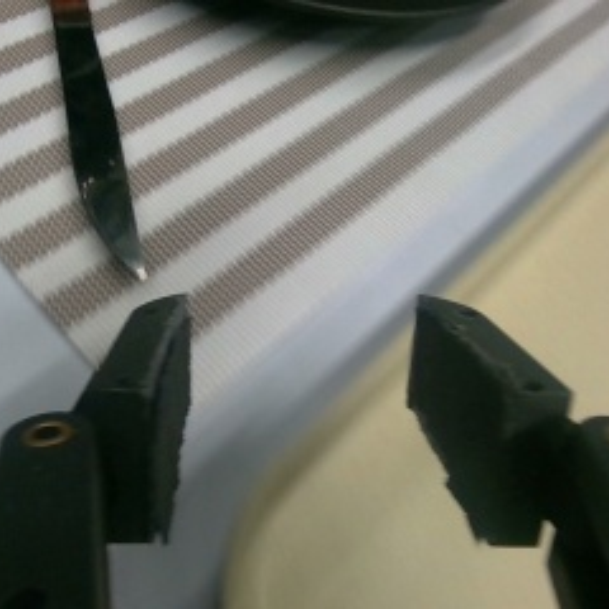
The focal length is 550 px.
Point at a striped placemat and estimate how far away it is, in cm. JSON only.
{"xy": [310, 130], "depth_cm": 18.7}
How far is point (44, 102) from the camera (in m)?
0.176
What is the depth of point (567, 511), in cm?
6.6
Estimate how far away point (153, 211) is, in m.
0.162
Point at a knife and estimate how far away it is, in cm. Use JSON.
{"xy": [87, 100], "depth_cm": 17.3}
